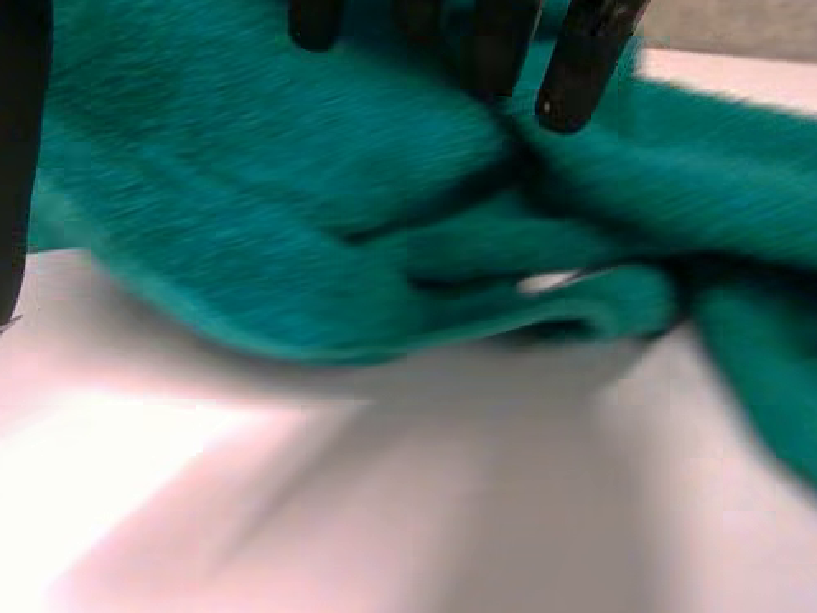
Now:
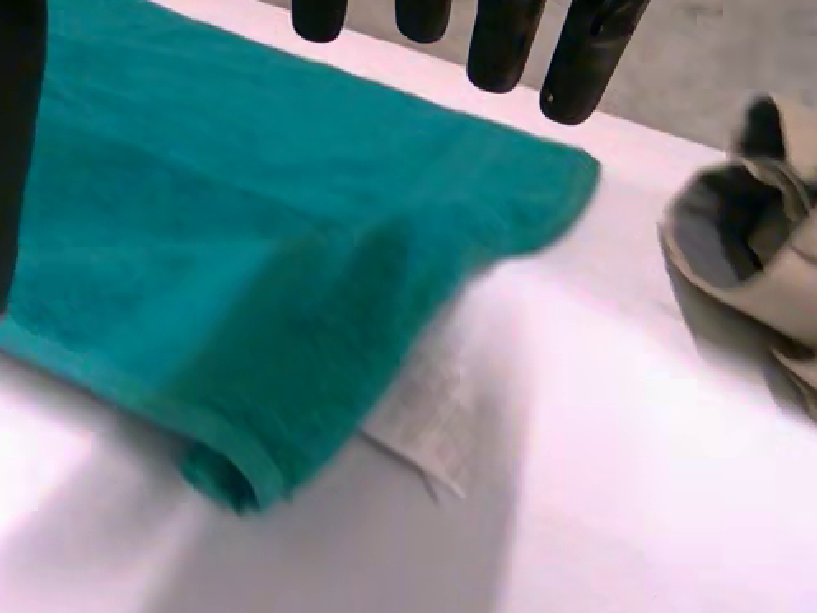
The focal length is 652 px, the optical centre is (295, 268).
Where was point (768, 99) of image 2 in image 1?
out of view
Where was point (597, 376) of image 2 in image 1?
out of view
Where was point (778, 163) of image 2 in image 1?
out of view
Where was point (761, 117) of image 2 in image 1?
out of view
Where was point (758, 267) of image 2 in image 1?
out of view
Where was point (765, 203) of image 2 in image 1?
out of view
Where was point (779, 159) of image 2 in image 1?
out of view
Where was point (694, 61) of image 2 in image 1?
out of view
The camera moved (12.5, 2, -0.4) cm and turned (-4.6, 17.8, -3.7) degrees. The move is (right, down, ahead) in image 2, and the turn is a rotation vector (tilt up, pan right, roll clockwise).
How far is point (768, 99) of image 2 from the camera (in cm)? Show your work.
Same point in image 1: out of view, so can't triangulate
Depth by eye ≈ 33.7 cm
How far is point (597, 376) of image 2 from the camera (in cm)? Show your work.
Same point in image 1: out of view, so can't triangulate
Depth by eye ≈ 24.9 cm
